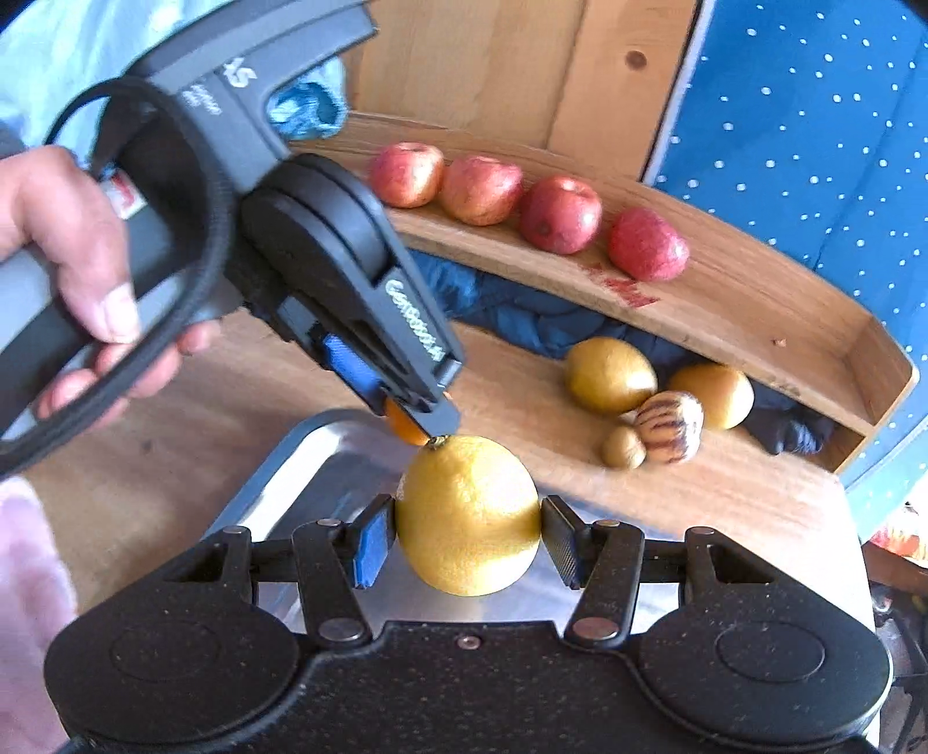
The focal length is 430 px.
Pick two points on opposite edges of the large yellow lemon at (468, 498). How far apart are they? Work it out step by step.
Physical size ≈ 5.1 cm
Endpoints: (468, 435), (468, 597)
Size in the image = 597 - 435 = 162 px
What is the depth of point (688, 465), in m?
0.284
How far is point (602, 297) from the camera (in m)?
0.297
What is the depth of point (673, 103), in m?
0.276
